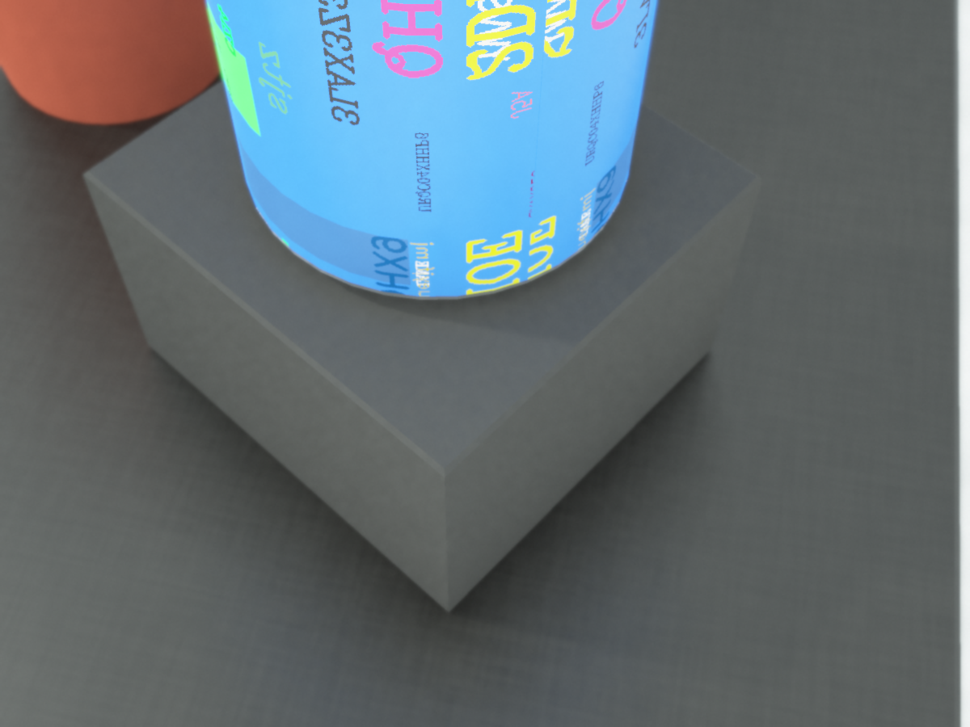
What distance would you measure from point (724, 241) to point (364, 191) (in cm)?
7.5

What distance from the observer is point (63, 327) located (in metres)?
0.260

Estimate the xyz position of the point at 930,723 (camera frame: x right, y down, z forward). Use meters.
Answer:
(0.079, 0.063, 0.216)

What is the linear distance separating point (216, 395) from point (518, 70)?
0.375ft

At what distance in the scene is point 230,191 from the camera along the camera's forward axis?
0.210 metres

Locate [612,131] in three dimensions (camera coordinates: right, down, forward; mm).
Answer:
(19, -34, 180)

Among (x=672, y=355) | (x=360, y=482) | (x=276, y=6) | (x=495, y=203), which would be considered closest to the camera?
(x=276, y=6)

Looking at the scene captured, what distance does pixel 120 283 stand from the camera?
0.266 meters

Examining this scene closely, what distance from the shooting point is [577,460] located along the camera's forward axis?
23.1 centimetres

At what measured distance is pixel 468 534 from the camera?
0.677ft

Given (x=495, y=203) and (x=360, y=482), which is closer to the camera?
(x=495, y=203)

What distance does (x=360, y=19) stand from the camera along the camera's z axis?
147 mm

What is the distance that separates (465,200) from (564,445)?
0.061 metres

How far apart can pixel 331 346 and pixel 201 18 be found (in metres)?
0.124

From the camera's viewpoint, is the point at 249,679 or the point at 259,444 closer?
the point at 249,679

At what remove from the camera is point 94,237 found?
0.896 feet

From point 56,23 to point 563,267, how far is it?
0.133m

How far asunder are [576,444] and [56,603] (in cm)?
10.0

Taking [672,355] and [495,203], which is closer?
[495,203]

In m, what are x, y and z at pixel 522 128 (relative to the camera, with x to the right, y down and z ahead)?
(0.005, -0.032, 0.165)

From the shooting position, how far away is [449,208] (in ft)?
0.572

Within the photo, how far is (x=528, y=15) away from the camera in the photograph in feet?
0.487

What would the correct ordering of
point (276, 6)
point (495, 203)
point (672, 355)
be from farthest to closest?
1. point (672, 355)
2. point (495, 203)
3. point (276, 6)
